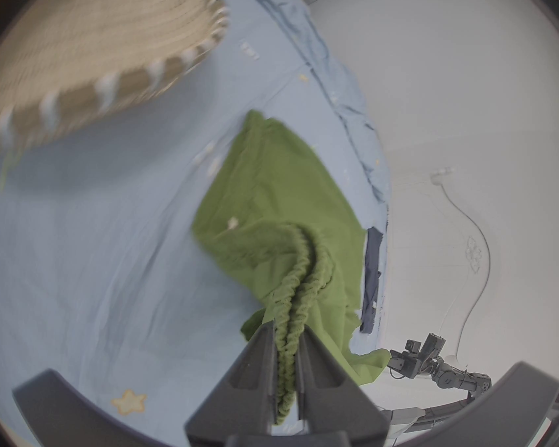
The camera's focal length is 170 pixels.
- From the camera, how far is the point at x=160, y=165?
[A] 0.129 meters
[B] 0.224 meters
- A
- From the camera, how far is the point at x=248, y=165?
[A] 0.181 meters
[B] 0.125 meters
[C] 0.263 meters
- A
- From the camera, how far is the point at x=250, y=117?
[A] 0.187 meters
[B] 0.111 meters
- A
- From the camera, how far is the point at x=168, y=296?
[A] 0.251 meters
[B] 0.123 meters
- B
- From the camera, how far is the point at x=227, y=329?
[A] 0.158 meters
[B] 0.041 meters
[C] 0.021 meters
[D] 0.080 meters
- A
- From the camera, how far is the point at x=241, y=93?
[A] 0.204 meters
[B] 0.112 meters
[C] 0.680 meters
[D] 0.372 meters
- A
